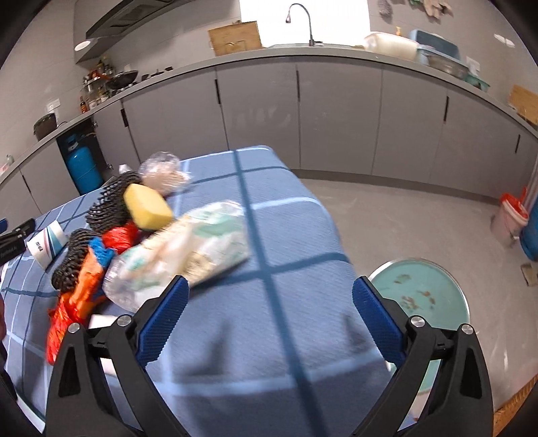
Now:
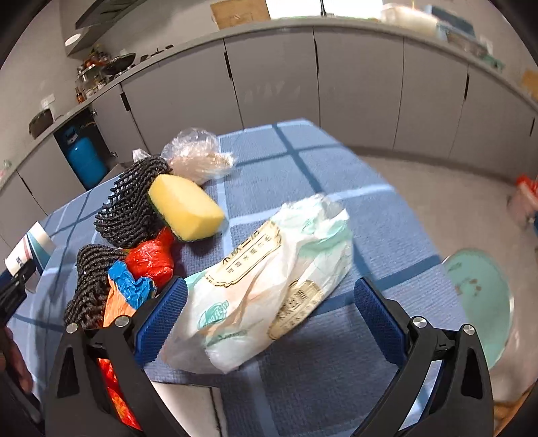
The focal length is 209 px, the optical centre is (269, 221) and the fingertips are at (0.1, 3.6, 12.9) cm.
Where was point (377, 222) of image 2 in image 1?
[286, 224]
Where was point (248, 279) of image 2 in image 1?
[163, 245]
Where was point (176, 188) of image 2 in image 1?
[139, 193]
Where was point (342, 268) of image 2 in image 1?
[237, 252]
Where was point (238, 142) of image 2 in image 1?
[202, 163]
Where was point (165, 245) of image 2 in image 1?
[129, 231]
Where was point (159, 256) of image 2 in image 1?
[123, 236]
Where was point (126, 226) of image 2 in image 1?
[108, 220]
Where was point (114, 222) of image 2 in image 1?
[100, 217]
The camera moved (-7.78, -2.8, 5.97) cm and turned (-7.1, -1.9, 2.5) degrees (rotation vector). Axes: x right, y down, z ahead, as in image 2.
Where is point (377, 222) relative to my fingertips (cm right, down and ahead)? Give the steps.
Same point in image 1: (286, 224)
Lens distortion: too large to triangulate
Depth ≈ 18.4 cm
Right of the camera ≈ 10.6 cm
Down from the camera ≈ 0.1 cm
Offset = (right, down, depth) - fingertips = (10.6, 0.1, 18.4) - (0.1, 3.6, 12.9) = (10.5, -3.5, 5.5) cm
Between the fingers? no
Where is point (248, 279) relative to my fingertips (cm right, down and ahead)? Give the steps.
Same point in image 1: (163, 245)
Lens distortion: too large to triangulate
Depth ≈ 11.4 cm
Right of the camera = (x - centre x) × depth / focal length = (248 - 269) × 11.4 / 209 = -1.1 cm
Down from the camera = (y - centre y) × depth / focal length = (279 - 221) × 11.4 / 209 = 3.2 cm
Offset = (right, down, depth) - fingertips = (-1.1, 3.2, 11.4) - (0.1, 3.6, 12.9) = (-1.2, -0.4, -1.5) cm
Between the fingers? yes
